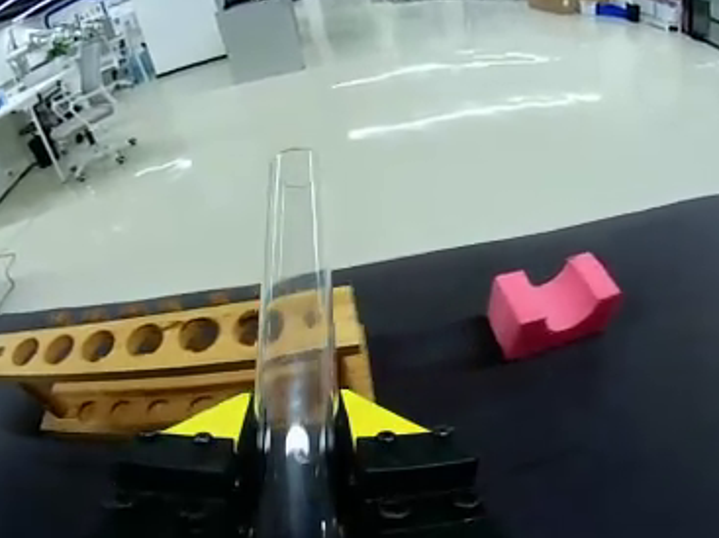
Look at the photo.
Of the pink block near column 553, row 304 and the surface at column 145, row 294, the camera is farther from the surface at column 145, row 294.
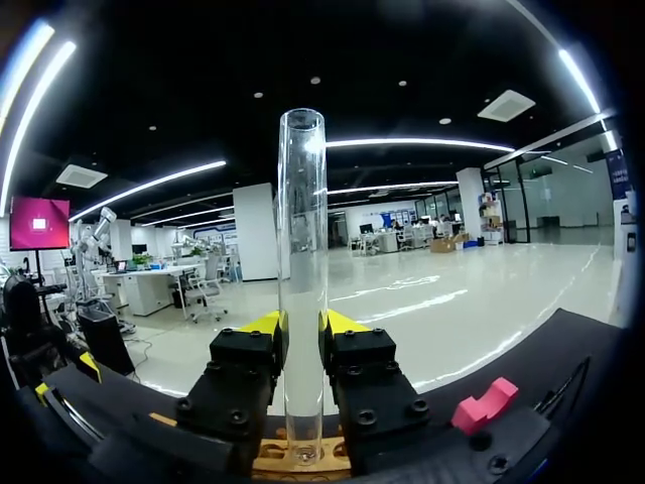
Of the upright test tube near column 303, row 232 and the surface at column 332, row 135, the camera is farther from the surface at column 332, row 135.
